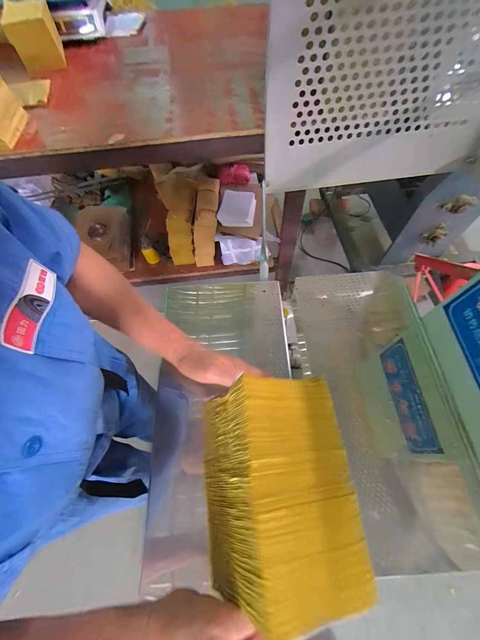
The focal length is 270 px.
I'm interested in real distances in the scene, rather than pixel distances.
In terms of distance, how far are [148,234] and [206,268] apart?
0.264 meters

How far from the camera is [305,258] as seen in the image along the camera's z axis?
1555 mm

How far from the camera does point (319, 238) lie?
158.9cm

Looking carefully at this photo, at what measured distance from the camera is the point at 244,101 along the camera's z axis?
0.715 m

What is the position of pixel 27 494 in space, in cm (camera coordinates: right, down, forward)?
(-17.3, 14.2, 21.7)

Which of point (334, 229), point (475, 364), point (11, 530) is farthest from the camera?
point (334, 229)

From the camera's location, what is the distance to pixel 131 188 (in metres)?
1.312

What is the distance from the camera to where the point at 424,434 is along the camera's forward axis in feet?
1.813

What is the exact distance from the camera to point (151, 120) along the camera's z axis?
2.267 ft

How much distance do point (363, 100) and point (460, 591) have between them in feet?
4.915

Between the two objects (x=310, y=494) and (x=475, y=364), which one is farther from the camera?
(x=475, y=364)

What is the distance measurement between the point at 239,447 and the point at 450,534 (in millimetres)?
681

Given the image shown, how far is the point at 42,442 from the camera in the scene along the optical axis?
22.7 centimetres

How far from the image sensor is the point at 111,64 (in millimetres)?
833

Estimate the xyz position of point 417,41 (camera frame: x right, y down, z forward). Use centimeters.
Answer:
(29.2, -45.8, 43.7)

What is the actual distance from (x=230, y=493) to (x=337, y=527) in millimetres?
111

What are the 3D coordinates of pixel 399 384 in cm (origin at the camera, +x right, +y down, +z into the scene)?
(37.1, 14.9, 62.0)

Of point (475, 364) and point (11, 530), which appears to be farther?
point (475, 364)

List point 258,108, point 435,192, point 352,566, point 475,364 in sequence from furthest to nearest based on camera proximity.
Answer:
1. point 435,192
2. point 258,108
3. point 475,364
4. point 352,566

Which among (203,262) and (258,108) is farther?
(203,262)

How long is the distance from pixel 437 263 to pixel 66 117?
38.99 inches

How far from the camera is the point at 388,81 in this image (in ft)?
1.579

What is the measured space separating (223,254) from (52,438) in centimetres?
90.8
